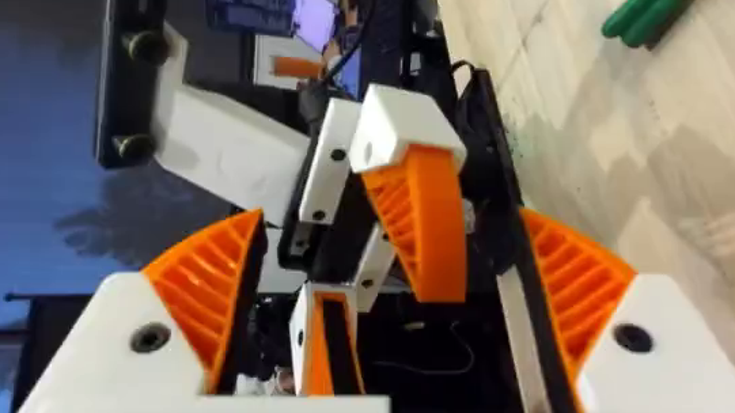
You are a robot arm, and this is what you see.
<question>Give me the range from the camera to the surface at (257, 131). No need to be exact.</question>
<answer>It's about 28 cm away.</answer>
<question>Depth to the surface at (353, 264), please. No need to be exact.</question>
<answer>Around 29 cm.</answer>
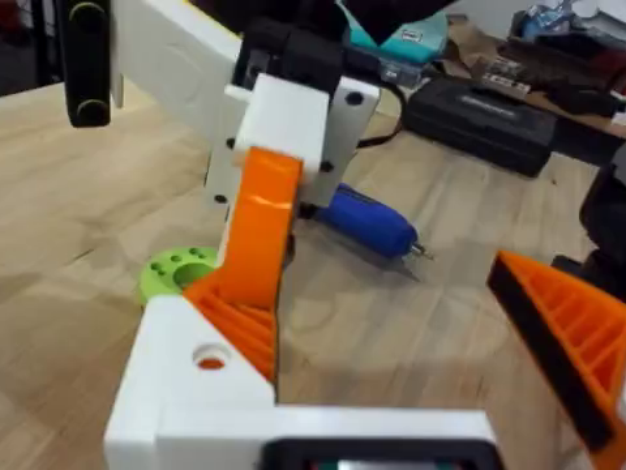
<question>Give me the range from the camera to the surface at (459, 156). No need to be exact.</question>
<answer>It's about 75 cm away.</answer>
<question>Depth to the surface at (22, 388), please. No need to be exact.</question>
<answer>Around 28 cm.</answer>
